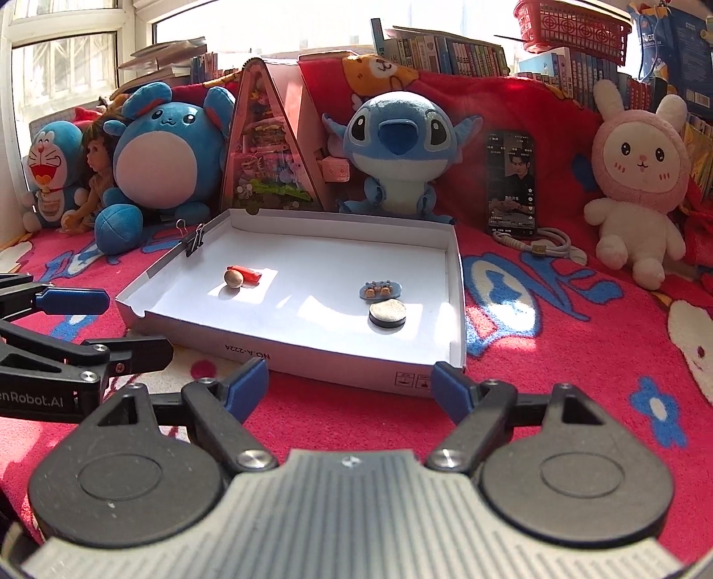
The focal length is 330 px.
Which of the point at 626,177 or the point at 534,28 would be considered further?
the point at 534,28

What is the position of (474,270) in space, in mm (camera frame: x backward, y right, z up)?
(-349, 134, 15)

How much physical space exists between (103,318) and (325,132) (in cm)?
40.3

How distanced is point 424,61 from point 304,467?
0.586 meters

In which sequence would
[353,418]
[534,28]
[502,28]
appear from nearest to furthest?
[353,418], [534,28], [502,28]

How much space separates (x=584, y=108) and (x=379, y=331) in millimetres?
473

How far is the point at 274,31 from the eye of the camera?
60.3cm

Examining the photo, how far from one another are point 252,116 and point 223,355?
1.088 ft

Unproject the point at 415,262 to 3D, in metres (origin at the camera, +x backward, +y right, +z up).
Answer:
(-0.363, 0.069, 0.025)

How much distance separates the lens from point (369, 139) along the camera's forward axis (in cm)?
37.6

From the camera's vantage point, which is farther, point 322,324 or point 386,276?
point 386,276

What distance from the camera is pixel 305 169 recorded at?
0.418 meters

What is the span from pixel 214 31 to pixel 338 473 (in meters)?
0.964

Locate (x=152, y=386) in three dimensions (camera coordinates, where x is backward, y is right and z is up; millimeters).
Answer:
(-215, -155, -79)

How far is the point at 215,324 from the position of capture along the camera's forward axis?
0.277 m

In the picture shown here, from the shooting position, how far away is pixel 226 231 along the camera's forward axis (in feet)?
1.385

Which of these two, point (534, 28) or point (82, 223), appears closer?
point (534, 28)

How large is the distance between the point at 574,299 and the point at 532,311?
2.60 inches

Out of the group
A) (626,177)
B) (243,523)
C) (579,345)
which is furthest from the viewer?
(626,177)

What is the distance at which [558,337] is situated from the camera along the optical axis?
0.257 metres

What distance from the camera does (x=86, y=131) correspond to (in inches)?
15.94

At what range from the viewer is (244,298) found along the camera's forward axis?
308 millimetres

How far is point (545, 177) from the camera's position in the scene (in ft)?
1.387
